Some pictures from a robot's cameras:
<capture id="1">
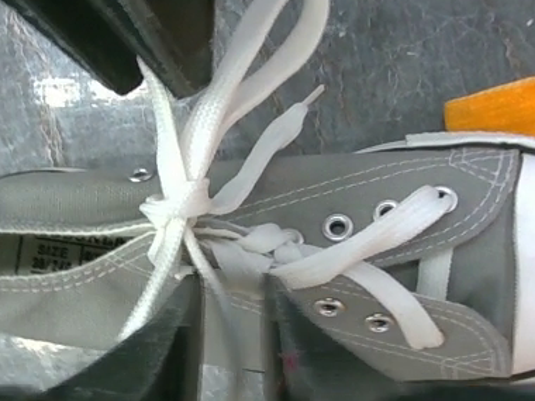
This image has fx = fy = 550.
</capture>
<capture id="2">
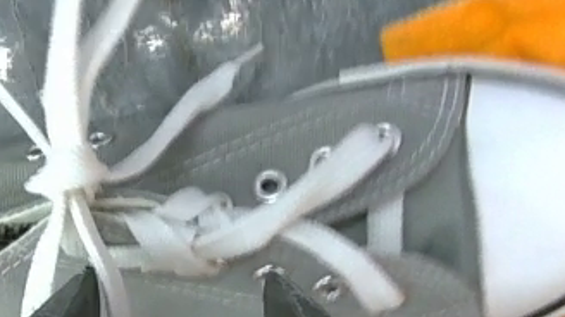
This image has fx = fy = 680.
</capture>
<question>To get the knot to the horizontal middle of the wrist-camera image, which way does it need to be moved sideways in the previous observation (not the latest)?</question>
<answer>right</answer>
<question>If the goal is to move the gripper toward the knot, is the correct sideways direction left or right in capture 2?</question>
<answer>left</answer>
